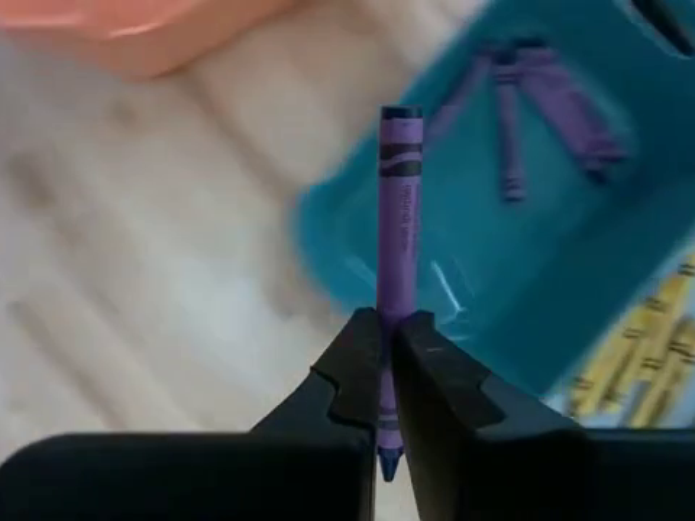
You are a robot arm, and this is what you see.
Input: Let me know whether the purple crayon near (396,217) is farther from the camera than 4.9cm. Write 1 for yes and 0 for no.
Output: 1
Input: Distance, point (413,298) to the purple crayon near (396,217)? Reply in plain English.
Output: Roughly 1.8cm.
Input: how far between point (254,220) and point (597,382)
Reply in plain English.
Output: Just about 22.9cm.
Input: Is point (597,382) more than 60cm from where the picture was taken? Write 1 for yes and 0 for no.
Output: 0
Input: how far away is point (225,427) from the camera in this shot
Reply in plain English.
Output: About 28.4cm from the camera.
